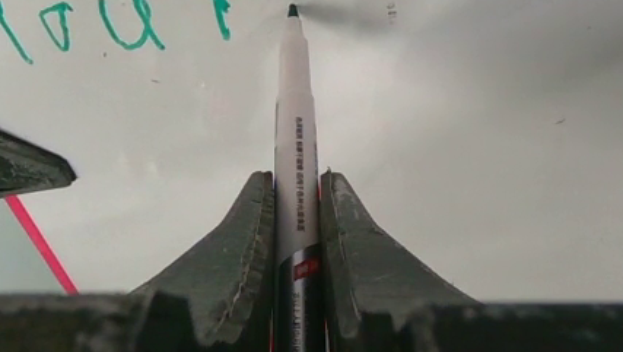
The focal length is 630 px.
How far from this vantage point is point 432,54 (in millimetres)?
187

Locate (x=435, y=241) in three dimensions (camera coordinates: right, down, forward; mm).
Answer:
(49, 25, 252)

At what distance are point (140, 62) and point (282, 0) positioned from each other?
5.7cm

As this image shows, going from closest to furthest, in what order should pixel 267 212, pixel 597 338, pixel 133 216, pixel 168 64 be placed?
pixel 597 338 < pixel 267 212 < pixel 168 64 < pixel 133 216

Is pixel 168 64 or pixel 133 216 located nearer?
pixel 168 64

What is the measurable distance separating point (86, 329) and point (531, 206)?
0.700 feet

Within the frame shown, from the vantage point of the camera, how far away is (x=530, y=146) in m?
0.207

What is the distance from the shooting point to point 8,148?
9.37 inches

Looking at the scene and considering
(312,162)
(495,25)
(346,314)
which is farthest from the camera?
(495,25)

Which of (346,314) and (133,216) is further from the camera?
(133,216)

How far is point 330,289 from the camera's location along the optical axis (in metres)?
0.104

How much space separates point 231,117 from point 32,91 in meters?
0.073

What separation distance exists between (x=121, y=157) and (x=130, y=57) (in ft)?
0.167

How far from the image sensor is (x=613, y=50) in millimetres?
176

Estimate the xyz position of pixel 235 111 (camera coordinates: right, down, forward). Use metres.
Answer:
(-0.027, -0.023, 0.220)

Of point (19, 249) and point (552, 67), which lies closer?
point (552, 67)

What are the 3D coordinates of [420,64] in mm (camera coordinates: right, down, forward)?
(33, -34, 191)

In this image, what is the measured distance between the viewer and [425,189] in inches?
9.09

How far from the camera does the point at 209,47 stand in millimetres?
201

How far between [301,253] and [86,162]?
6.25 inches

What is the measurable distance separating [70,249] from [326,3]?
18.2 centimetres

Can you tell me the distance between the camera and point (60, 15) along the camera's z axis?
0.196m

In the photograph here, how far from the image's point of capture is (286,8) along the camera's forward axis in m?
0.184
